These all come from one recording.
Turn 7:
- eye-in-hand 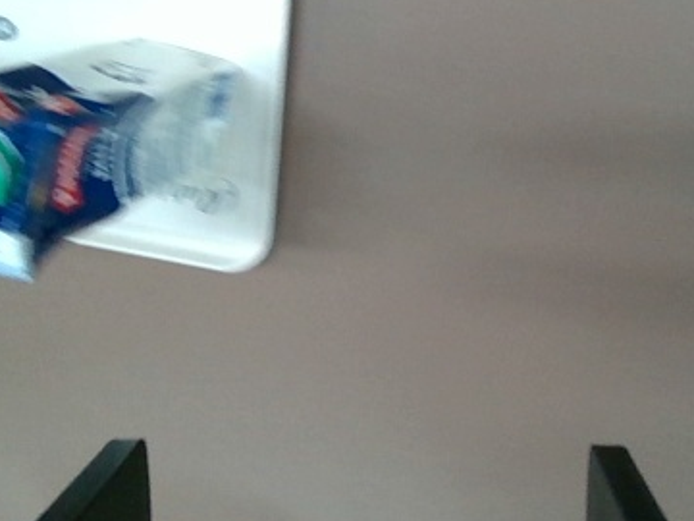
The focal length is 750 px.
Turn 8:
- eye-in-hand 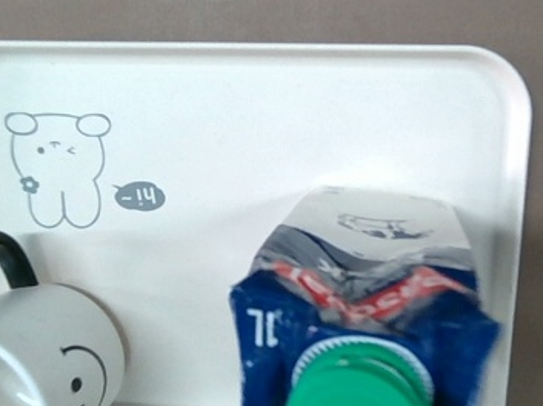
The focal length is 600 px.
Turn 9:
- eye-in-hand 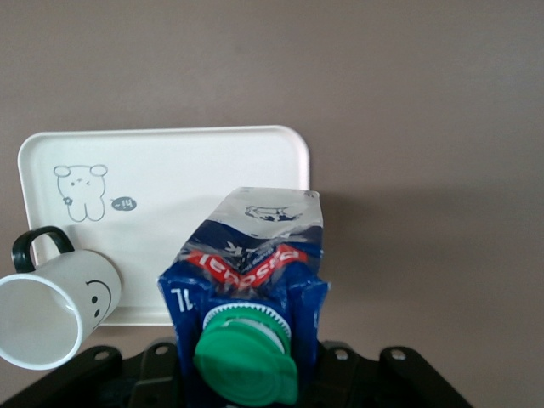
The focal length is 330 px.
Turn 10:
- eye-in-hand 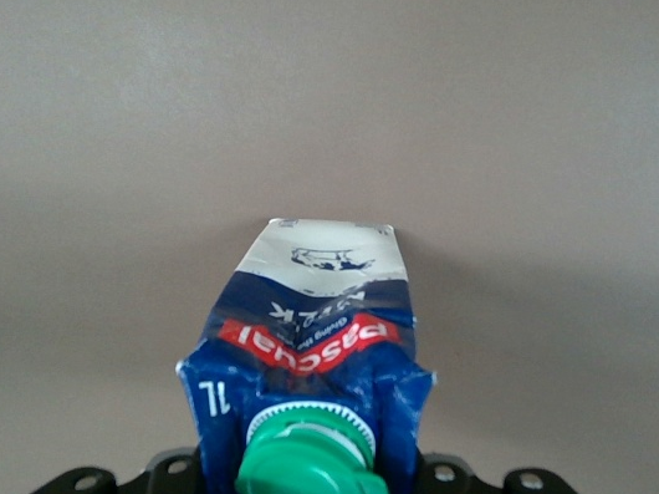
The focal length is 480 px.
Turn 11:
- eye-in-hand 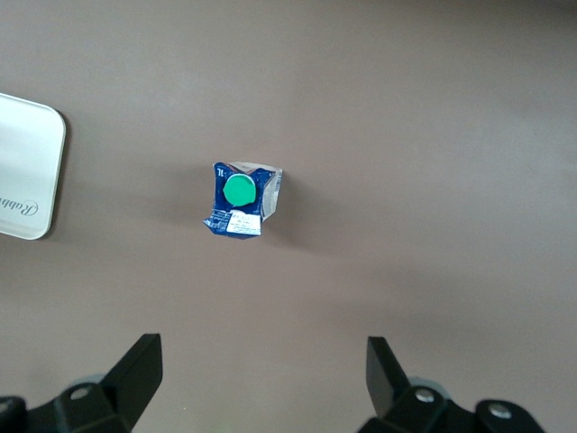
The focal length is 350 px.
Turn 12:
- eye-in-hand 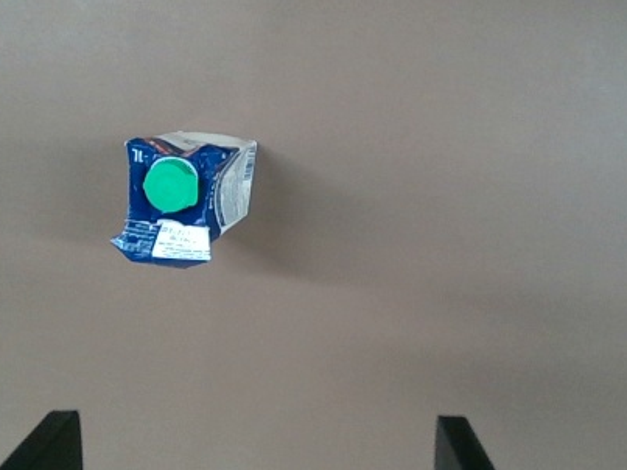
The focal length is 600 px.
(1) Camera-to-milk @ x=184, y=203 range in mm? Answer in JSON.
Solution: {"value_mm": 368}
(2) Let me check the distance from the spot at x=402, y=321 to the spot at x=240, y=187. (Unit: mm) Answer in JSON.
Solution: {"value_mm": 209}
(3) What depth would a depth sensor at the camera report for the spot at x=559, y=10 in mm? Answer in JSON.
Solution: {"value_mm": 532}
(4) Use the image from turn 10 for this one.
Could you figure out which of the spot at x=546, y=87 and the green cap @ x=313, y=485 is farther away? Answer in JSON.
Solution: {"value": "spot at x=546, y=87"}
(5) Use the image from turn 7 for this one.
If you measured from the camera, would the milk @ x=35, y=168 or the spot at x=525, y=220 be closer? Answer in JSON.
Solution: {"value": "milk @ x=35, y=168"}
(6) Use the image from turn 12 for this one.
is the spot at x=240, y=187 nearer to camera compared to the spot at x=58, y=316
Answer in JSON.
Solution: {"value": true}
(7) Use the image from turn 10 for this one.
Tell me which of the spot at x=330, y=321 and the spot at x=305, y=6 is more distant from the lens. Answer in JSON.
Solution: {"value": "spot at x=305, y=6"}
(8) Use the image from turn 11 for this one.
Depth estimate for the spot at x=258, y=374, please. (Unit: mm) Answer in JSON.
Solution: {"value_mm": 615}
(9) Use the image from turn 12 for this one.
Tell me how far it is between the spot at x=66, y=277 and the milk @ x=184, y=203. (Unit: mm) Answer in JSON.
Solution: {"value_mm": 272}
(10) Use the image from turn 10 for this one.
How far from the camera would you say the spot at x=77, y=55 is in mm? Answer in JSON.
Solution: {"value_mm": 307}
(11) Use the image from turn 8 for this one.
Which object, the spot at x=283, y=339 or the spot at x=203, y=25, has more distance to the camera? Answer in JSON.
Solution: {"value": "spot at x=203, y=25"}
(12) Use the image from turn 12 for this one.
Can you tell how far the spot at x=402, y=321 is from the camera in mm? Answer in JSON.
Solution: {"value_mm": 588}
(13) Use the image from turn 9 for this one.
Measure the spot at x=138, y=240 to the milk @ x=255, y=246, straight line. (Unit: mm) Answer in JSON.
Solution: {"value_mm": 253}
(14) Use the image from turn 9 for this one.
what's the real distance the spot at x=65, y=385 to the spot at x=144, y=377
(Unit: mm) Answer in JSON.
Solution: {"value_mm": 23}
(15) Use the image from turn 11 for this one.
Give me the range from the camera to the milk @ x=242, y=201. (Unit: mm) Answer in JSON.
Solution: {"value_mm": 370}
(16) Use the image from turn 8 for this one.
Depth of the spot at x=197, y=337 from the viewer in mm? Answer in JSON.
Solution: {"value_mm": 343}
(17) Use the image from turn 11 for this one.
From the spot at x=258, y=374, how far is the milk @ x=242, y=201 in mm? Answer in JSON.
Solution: {"value_mm": 384}
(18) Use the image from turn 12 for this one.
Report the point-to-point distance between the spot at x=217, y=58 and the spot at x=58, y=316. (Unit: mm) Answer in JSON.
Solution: {"value_mm": 293}
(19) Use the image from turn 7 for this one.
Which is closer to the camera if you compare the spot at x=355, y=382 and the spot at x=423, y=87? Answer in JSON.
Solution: {"value": "spot at x=423, y=87"}
